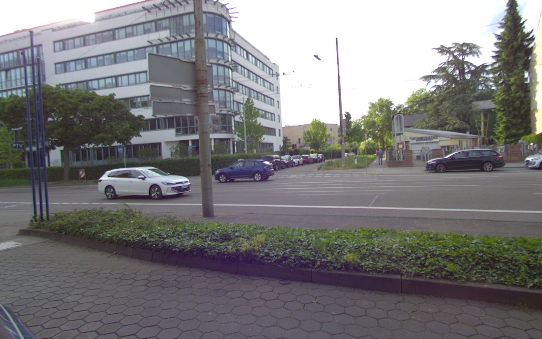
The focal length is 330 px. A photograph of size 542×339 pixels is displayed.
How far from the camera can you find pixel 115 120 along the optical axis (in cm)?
3159

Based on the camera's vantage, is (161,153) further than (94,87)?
No

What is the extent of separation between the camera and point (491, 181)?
14.9 m

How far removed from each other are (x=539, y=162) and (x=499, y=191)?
1323 centimetres

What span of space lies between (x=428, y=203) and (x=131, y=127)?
29509 mm

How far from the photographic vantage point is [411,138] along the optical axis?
42.7 metres

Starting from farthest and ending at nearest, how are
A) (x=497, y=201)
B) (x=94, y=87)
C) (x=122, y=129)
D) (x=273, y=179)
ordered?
(x=94, y=87), (x=122, y=129), (x=273, y=179), (x=497, y=201)

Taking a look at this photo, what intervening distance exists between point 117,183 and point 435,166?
20.5 m

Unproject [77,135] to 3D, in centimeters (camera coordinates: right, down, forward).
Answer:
(-1841, -312, 3131)

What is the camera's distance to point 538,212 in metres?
8.30

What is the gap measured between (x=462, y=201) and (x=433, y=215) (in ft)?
7.39

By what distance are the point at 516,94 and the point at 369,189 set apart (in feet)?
112

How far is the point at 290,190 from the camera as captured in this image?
53.2ft

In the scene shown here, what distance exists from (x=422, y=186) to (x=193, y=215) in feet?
33.2

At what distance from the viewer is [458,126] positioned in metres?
62.5

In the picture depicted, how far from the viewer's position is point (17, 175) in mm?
40066

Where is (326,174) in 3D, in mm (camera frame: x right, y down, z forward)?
(4521, 392, 26907)

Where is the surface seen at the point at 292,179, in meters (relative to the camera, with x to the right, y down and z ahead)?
(1.57, 0.67, 23.91)

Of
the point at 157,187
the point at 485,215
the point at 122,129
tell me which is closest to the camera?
the point at 485,215

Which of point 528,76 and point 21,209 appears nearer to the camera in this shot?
point 21,209

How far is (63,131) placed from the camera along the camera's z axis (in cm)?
3024

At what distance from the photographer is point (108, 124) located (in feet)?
101

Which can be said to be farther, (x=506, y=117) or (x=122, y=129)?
(x=506, y=117)
